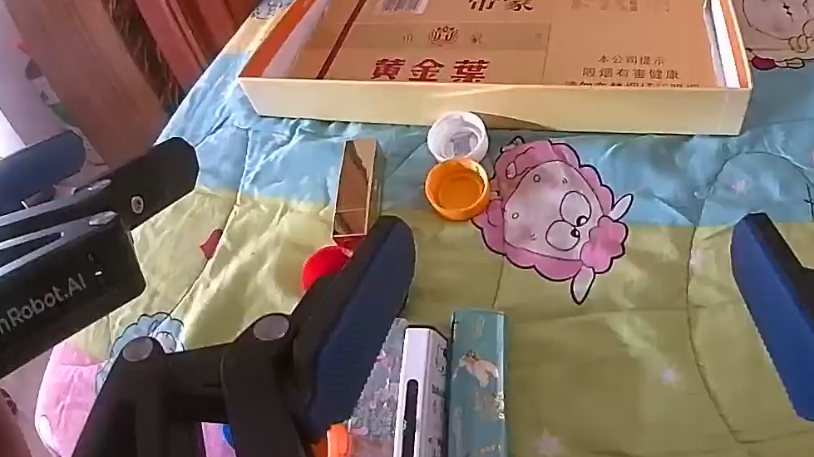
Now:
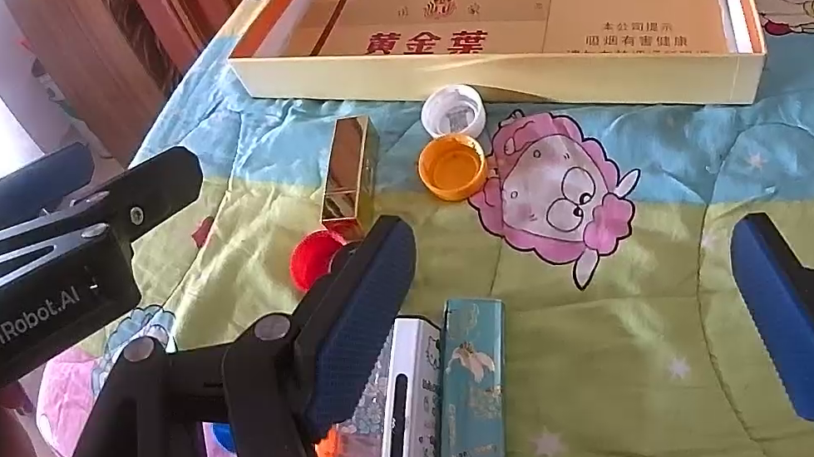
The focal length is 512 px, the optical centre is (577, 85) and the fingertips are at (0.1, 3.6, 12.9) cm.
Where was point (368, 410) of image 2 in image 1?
[379, 413]
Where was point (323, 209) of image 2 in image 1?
[332, 226]
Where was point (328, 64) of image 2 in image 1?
[336, 87]
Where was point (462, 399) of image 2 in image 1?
[468, 403]
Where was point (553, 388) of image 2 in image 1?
[553, 394]
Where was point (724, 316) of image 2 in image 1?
[712, 329]
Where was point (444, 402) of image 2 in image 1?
[450, 406]
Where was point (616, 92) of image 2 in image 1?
[611, 122]
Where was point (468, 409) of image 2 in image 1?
[473, 412]
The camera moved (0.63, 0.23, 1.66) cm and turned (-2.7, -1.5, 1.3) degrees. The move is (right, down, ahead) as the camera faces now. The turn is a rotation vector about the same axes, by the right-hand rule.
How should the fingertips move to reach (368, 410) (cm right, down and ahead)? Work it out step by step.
Match in image 1: (379, 413)
Lens distortion: too large to triangulate
Depth ≈ 13.8 cm
Right of the camera ≈ -7.1 cm
Down from the camera ≈ 11.1 cm
Offset = (right, down, depth) - fingertips = (-7.1, 11.1, 13.8) - (0.1, 3.6, 12.9) = (-7.2, 7.5, 0.9) cm
Between the fingers? no
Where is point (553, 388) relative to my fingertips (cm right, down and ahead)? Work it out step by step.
Match in image 1: (553, 394)
Lens distortion: too large to triangulate
Depth ≈ 15.9 cm
Right of the camera ≈ -0.9 cm
Down from the camera ≈ 10.8 cm
Offset = (right, down, depth) - fingertips = (-0.9, 10.8, 15.9) - (0.1, 3.6, 12.9) = (-1.0, 7.2, 3.0) cm
Between the fingers? no
